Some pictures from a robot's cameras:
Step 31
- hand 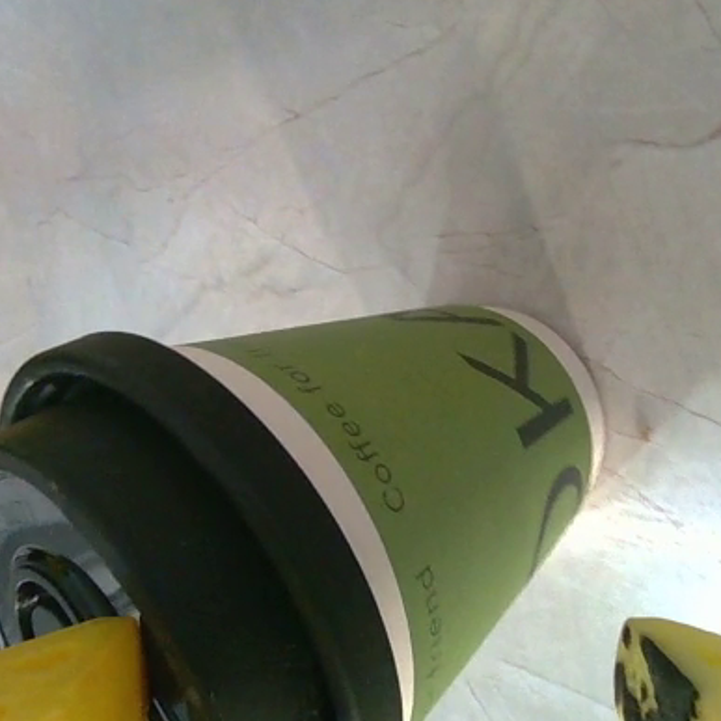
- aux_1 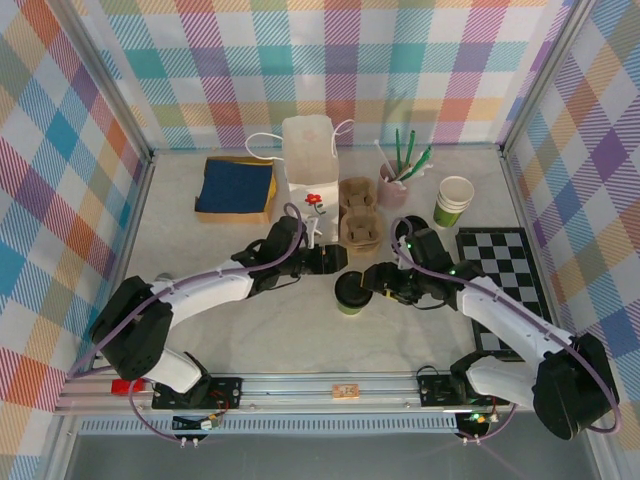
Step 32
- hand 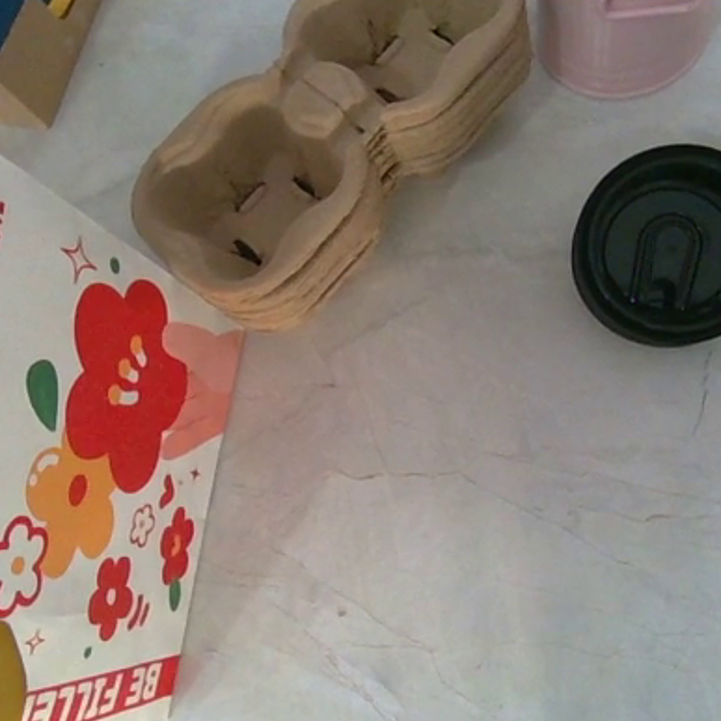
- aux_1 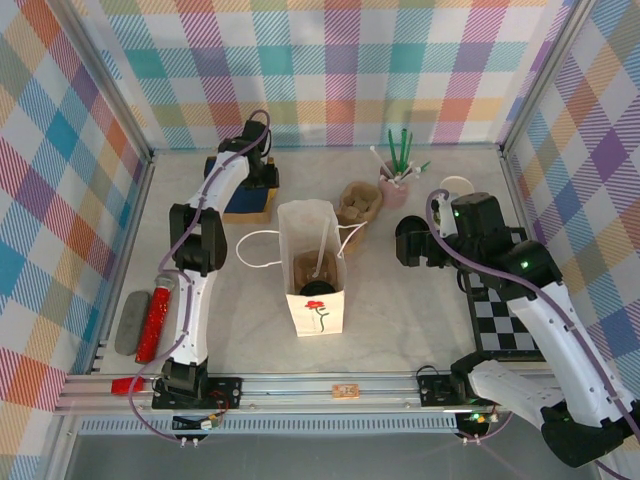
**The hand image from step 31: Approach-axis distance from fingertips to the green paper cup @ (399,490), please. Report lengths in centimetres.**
2.0 centimetres.

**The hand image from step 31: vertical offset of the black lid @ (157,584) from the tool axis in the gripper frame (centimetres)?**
Up 1.4 centimetres.

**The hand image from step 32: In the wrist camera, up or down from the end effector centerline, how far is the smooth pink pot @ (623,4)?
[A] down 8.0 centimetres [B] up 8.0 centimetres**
[B]

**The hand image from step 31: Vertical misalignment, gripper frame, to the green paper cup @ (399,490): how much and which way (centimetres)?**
Up 1.2 centimetres.

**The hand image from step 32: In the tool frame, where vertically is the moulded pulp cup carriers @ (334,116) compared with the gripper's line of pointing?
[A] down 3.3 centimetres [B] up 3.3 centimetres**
[B]

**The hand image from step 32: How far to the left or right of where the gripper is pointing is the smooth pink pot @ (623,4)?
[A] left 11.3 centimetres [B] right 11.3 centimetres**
[B]

